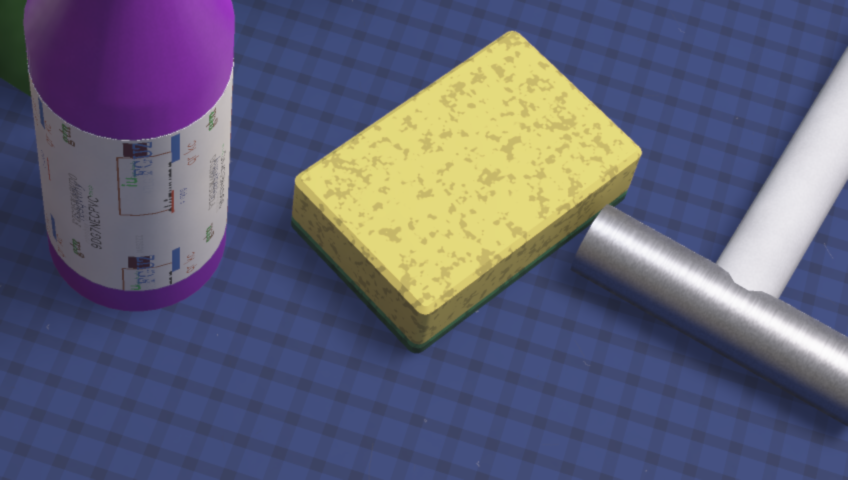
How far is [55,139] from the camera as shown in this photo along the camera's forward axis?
0.595m

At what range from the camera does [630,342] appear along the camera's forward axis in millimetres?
686

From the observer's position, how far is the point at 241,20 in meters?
0.739

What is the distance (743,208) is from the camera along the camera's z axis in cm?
72.0

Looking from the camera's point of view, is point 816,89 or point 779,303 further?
point 816,89

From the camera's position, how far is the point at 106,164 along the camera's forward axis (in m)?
0.592

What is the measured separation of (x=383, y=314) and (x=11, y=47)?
0.532 ft

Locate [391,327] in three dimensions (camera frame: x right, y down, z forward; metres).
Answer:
(-0.011, 0.030, 0.675)

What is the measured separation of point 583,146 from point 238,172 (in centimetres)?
12.4

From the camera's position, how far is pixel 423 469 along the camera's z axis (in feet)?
2.144

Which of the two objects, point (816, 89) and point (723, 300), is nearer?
point (723, 300)

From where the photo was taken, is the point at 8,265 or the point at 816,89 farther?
the point at 816,89

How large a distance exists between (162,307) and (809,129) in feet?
0.794

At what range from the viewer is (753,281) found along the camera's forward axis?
2.213ft

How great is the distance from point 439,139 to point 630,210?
0.263ft

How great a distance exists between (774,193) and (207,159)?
0.210 metres

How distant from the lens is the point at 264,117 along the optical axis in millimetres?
718

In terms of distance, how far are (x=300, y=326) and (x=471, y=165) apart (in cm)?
8.1

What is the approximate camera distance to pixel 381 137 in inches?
26.80

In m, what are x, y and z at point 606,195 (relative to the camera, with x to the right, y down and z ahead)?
(0.065, -0.016, 0.695)

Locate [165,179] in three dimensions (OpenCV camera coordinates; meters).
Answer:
(-0.080, -0.019, 0.603)
